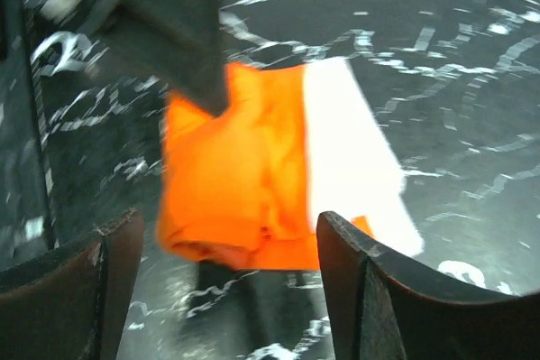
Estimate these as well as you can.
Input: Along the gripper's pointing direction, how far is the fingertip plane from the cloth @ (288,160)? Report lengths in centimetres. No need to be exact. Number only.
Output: 5
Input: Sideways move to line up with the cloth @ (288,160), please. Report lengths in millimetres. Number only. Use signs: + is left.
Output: -29
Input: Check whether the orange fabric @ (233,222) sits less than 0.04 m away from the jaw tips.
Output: Yep.
